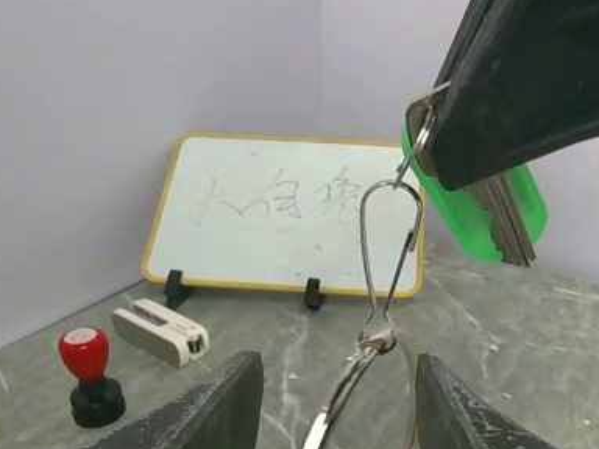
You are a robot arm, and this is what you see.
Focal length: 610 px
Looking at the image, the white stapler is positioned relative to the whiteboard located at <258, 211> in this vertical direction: down.
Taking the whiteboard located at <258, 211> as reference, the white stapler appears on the left side in the photo.
